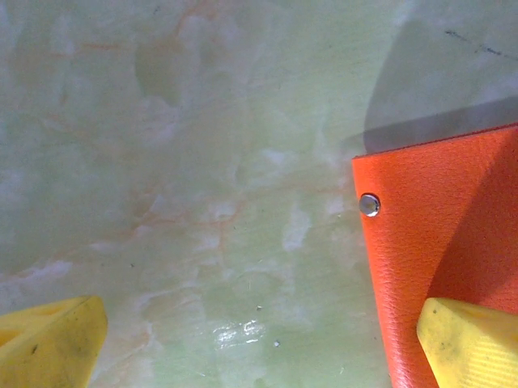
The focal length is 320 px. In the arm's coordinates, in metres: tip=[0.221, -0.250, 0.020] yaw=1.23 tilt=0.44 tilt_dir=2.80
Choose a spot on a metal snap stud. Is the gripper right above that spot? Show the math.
Metal snap stud: at (369, 202)
Where the gripper would land: (262, 282)
Gap right in the image: about 0.030 m
Gap up in the image: about 0.028 m
Image right, in the arm's axes = (cos(yaw), sin(yaw)) = (cos(1.23), sin(1.23)) = (0.334, 0.942)
Image up, in the arm's axes = (-sin(yaw), cos(yaw)) = (-0.942, 0.334)
Move = gap right * image right + gap up * image up = 0.030 * (0.334, 0.942) + 0.028 * (-0.942, 0.334) = (-0.016, 0.038) m
Target = tip + move = (0.221, -0.250) + (-0.016, 0.038) = (0.205, -0.212) m
Distance to move = sqrt((-0.016)^2 + 0.038^2) = 0.041 m
Lined up (within 0.02 m)? 0.041 >= 0.02, so no
